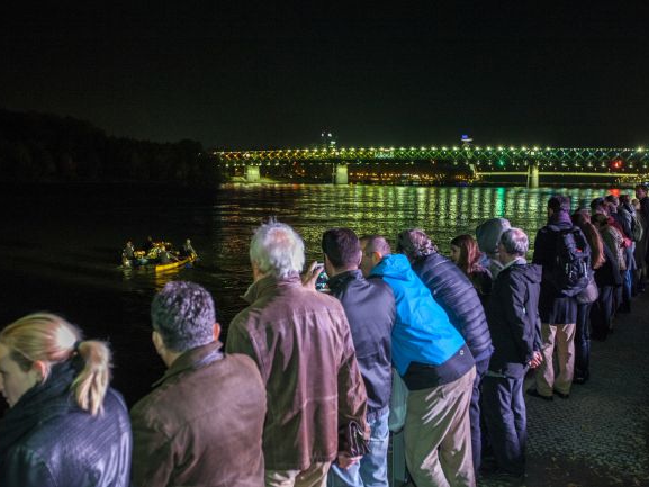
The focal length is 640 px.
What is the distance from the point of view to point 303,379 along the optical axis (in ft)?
11.3

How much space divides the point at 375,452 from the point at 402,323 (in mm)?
908

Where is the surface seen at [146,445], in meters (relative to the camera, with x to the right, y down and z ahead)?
(-0.73, 0.83, 2.64)

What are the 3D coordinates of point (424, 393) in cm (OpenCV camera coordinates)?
(70, 105, 448)

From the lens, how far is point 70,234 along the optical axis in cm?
5468

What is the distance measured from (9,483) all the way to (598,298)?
7.90 m

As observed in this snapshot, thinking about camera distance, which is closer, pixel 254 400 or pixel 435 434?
pixel 254 400

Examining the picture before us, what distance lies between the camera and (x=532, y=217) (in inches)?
2624

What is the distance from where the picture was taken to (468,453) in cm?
466

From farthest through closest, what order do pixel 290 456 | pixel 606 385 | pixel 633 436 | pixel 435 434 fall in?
pixel 606 385
pixel 633 436
pixel 435 434
pixel 290 456

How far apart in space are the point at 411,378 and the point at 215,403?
2.07 meters

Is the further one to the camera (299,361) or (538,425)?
(538,425)

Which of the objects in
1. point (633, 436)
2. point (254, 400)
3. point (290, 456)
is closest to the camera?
point (254, 400)

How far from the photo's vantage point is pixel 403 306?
438cm

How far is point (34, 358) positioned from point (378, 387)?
2.36 m

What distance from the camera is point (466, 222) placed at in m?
62.4

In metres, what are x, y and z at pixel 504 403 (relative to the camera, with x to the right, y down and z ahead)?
(1.47, 1.31, 5.23)

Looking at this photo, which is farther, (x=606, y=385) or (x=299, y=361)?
(x=606, y=385)

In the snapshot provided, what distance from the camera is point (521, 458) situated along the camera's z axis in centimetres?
513

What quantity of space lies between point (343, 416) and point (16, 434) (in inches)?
74.6

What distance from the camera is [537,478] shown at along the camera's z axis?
5.11 meters

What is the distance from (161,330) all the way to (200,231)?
53.7 meters

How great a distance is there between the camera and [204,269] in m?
33.2
